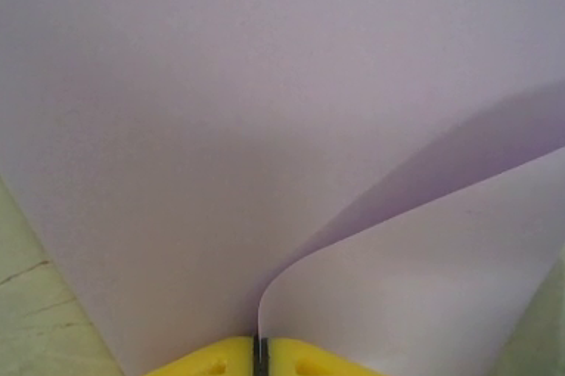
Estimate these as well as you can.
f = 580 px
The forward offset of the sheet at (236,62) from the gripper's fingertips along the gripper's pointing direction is 0.7cm.
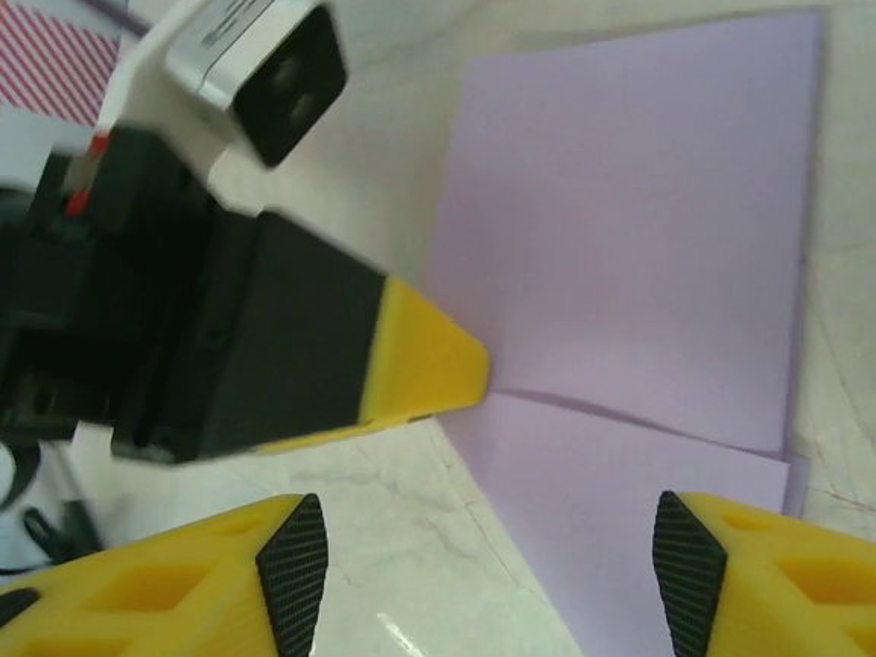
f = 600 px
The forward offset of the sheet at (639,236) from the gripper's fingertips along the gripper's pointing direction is 9.3cm.
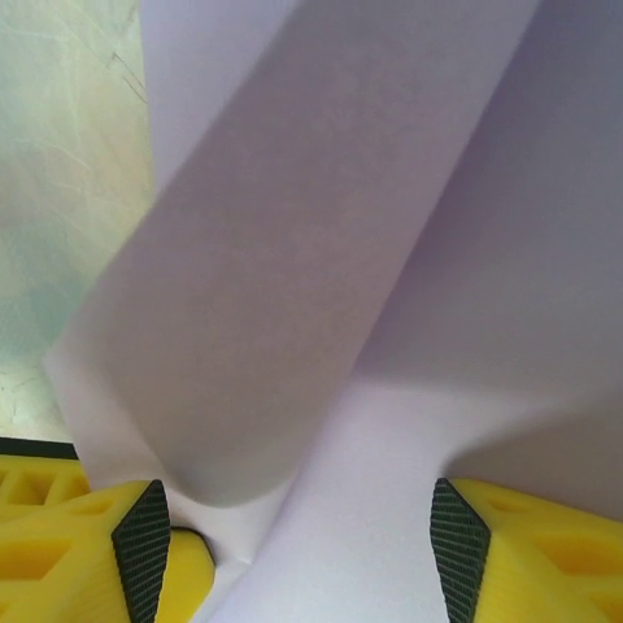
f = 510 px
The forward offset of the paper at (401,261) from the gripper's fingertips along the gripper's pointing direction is 0.7cm.
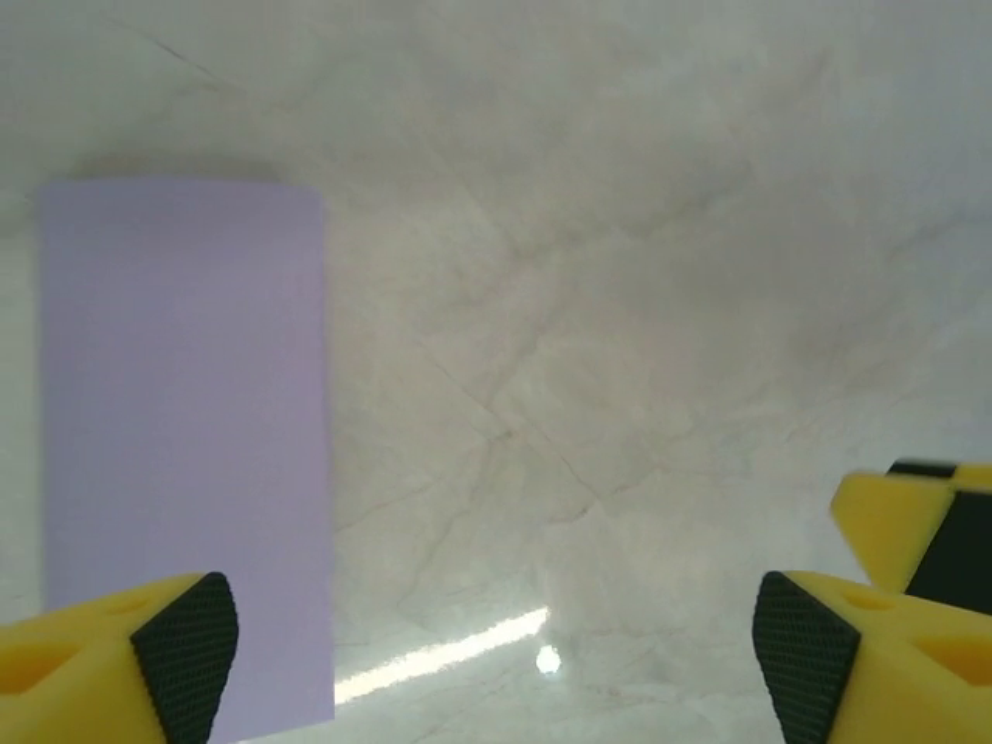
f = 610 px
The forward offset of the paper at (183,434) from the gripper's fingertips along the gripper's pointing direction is 12.5cm.
